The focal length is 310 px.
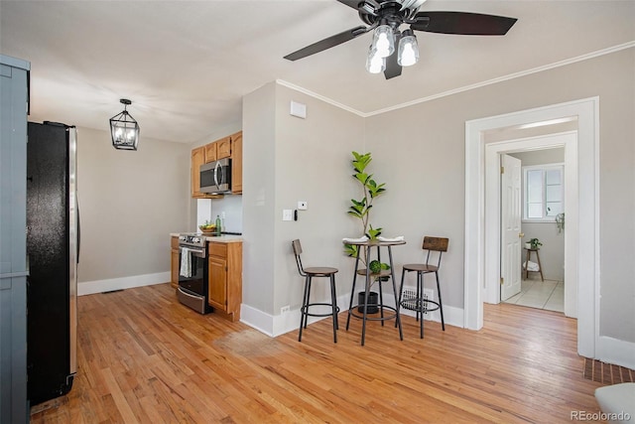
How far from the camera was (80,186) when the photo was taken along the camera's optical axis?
4590mm

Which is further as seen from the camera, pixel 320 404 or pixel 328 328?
pixel 328 328

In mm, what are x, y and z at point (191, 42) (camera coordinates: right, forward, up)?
(-972, 2383, 1314)

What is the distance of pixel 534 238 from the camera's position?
18.8 ft

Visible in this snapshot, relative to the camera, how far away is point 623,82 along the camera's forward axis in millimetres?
2428

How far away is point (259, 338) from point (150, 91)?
2.84 meters

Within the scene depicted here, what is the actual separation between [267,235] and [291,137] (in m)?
1.05

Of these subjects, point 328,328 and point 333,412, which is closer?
point 333,412

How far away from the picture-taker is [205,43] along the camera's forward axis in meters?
2.40

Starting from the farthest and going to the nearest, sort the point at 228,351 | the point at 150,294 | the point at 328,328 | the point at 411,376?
the point at 150,294 > the point at 328,328 > the point at 228,351 > the point at 411,376

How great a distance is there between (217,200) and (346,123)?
2620 mm

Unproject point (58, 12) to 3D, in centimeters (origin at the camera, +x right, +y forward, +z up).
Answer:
(-170, 202, 131)

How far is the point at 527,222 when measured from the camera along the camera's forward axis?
5.89 metres

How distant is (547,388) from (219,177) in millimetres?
3964

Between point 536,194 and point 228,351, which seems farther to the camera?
point 536,194

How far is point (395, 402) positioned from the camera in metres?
1.96

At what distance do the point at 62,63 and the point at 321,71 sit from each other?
89.9 inches

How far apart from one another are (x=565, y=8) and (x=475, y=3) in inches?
23.6

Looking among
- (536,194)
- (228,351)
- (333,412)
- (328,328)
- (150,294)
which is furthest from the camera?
(536,194)

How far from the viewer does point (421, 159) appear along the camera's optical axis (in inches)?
141

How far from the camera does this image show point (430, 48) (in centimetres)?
246

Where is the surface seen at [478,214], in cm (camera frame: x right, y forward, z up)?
(166, 316, -3)

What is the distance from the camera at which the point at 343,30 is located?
221 centimetres
